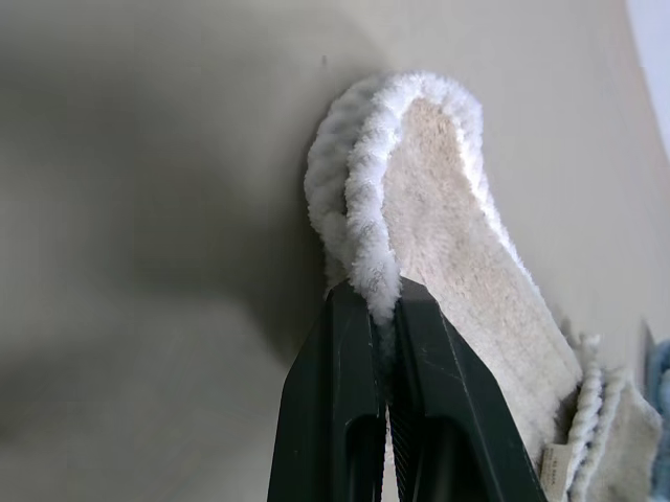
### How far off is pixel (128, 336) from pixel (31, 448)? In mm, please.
23 mm

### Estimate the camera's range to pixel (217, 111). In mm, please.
89 mm

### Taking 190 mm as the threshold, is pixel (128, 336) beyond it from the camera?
no

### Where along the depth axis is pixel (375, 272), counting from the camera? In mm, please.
79 mm

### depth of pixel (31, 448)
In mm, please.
68 mm

